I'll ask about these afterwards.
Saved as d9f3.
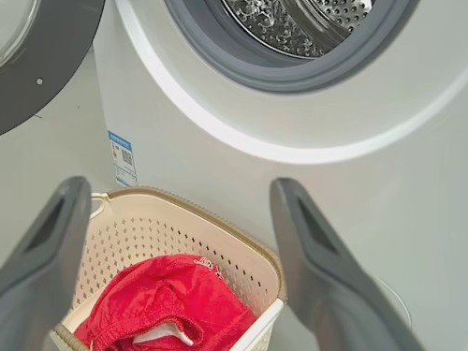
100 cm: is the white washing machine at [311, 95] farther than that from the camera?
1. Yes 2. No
2.
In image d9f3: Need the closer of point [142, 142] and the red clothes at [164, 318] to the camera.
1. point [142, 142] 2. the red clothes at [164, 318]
2.
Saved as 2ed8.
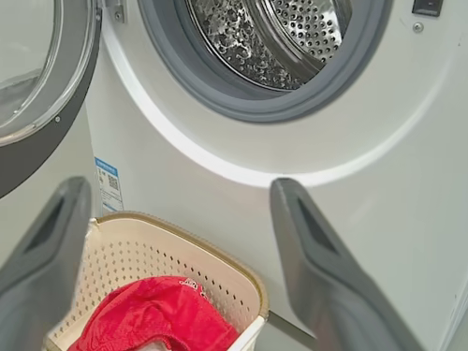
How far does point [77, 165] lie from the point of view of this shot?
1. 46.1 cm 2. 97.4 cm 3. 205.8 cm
2.
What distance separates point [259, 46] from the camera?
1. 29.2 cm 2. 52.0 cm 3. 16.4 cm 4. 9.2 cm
2.
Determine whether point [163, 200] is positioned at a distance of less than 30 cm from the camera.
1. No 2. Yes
1.
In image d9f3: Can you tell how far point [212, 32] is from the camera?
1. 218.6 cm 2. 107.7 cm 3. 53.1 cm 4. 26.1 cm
3.
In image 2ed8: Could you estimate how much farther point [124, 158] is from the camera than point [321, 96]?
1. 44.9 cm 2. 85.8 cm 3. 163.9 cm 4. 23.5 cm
4.
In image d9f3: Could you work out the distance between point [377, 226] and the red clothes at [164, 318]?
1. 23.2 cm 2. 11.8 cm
1.
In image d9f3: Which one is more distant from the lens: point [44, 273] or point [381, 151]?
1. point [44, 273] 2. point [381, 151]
2.
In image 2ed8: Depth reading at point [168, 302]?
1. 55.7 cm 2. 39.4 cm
1.
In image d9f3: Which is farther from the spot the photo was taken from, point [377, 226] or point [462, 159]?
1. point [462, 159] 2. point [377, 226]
2.
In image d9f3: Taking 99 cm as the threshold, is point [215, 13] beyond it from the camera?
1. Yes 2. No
2.
